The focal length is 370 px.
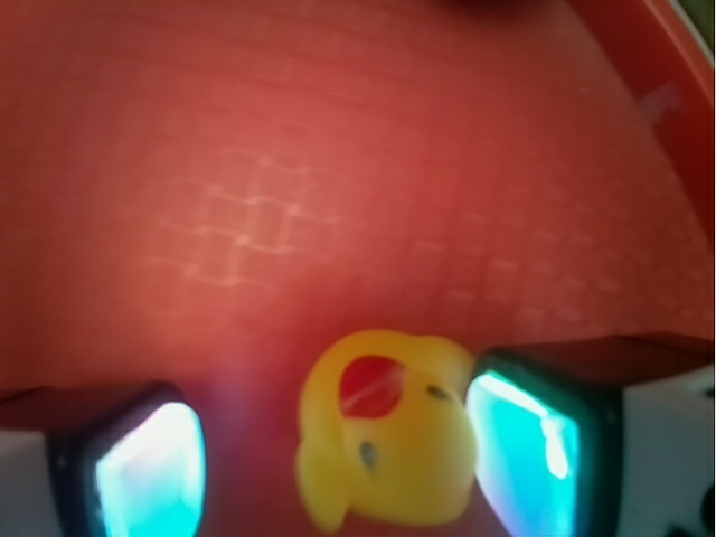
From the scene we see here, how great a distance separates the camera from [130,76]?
86 millimetres

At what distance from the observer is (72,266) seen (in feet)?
0.27

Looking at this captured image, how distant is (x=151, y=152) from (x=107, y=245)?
24mm

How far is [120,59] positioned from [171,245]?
0.05 meters

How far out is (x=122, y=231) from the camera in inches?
3.29

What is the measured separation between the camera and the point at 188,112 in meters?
0.09

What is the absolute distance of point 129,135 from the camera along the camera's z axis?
3.35 inches

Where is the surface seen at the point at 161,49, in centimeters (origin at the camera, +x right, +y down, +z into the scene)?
(-4.4, -5.5, 8.7)

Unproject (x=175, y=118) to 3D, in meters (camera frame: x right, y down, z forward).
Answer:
(-0.040, -0.037, 0.086)

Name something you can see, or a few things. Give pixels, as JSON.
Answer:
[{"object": "duck", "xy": [386, 449]}]

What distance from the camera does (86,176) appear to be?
83 millimetres

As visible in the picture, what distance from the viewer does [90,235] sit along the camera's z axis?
0.08m

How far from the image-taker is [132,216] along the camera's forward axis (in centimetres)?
8.4
